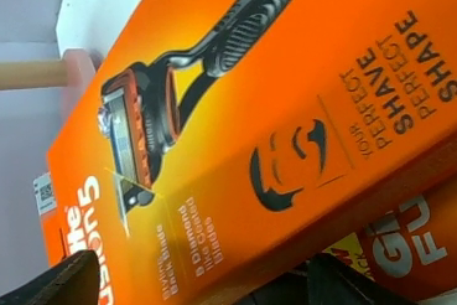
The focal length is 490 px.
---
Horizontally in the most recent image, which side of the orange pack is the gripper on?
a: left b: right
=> a: left
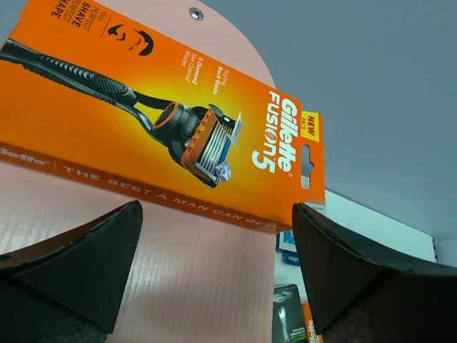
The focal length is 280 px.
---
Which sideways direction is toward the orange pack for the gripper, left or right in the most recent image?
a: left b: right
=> a: left
